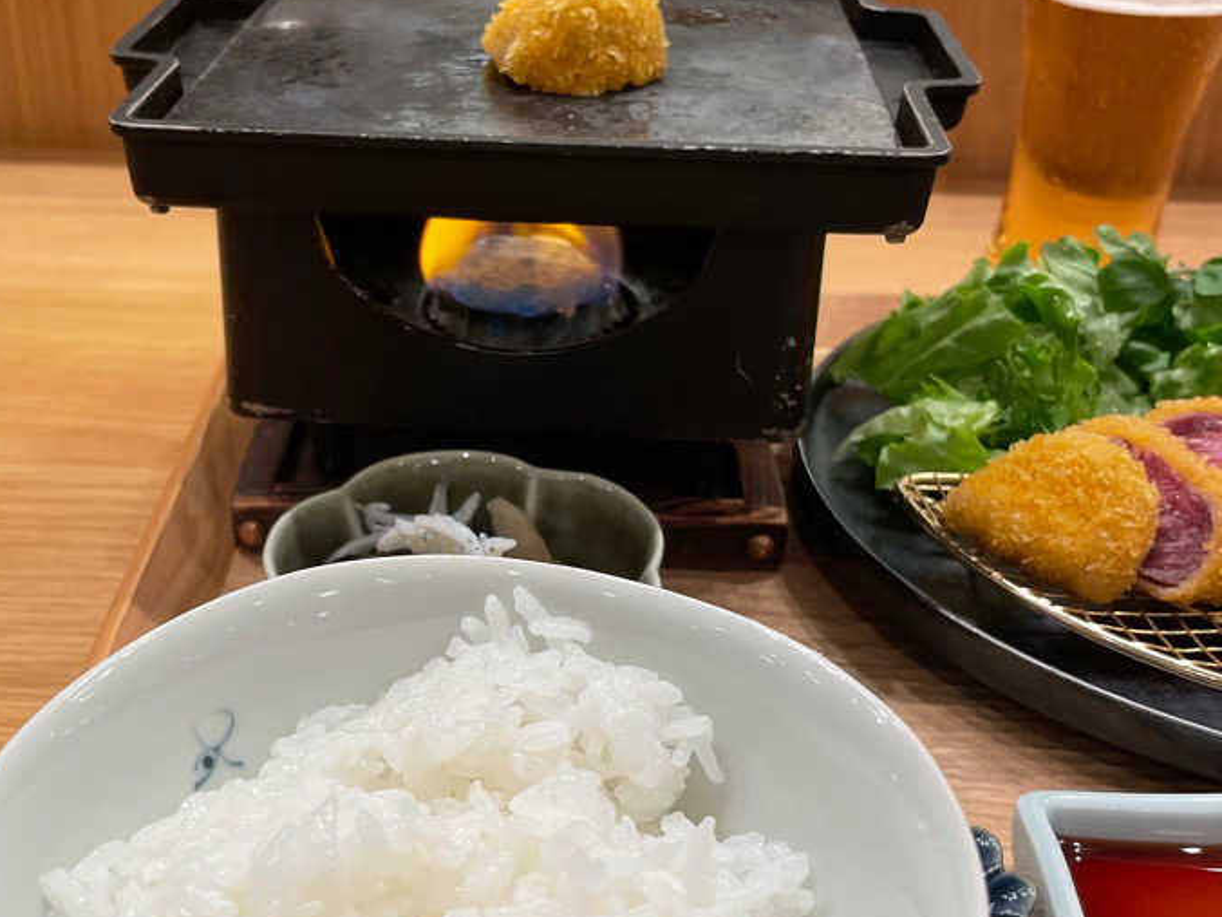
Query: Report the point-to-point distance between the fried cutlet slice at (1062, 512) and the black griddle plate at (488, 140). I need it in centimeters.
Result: 13.5 cm.
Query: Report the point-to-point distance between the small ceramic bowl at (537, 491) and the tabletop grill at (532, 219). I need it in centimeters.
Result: 5.6 cm.
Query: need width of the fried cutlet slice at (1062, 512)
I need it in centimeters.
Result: 4.1 cm.
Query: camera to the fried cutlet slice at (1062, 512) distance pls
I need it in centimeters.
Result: 41.3 cm.
